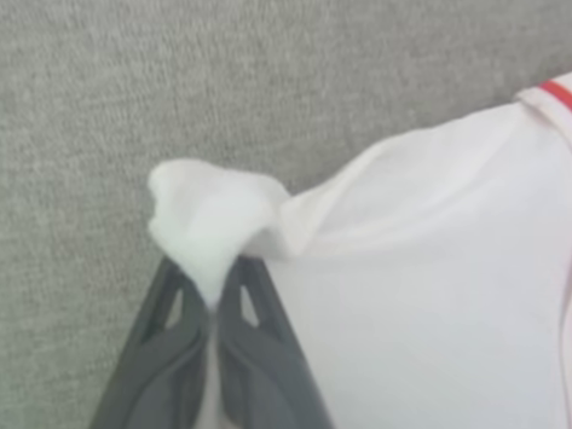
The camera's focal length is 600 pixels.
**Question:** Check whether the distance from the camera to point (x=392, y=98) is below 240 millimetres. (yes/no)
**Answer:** yes

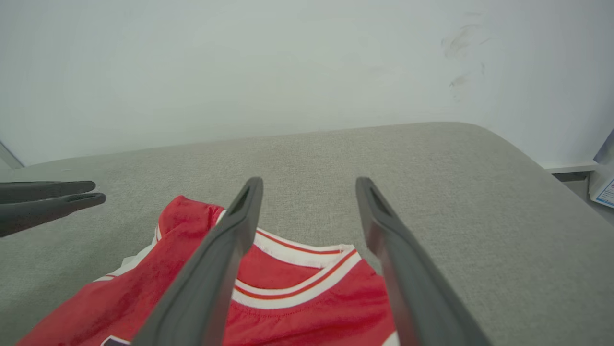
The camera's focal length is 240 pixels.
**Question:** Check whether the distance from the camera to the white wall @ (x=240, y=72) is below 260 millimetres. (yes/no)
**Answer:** no

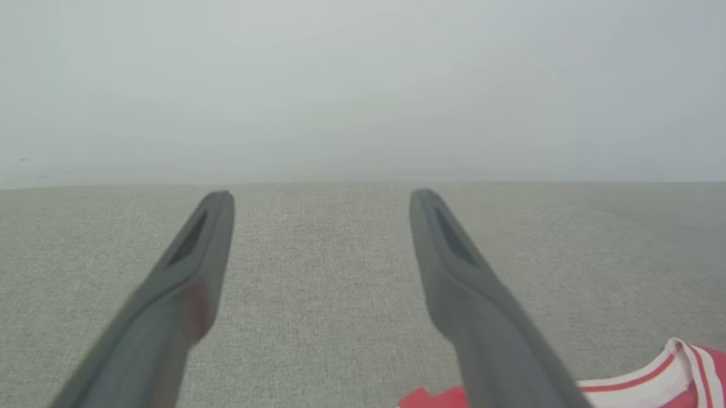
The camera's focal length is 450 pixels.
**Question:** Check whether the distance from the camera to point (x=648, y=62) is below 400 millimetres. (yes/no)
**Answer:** no

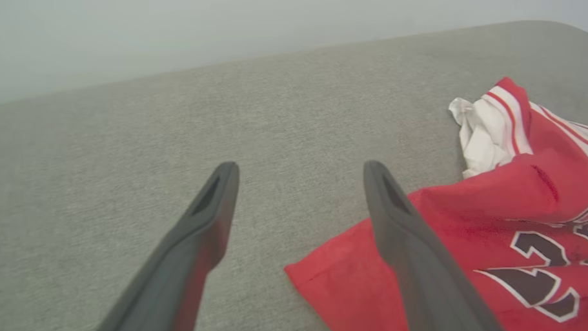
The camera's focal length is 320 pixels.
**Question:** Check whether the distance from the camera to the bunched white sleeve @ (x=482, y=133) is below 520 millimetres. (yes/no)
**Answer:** yes

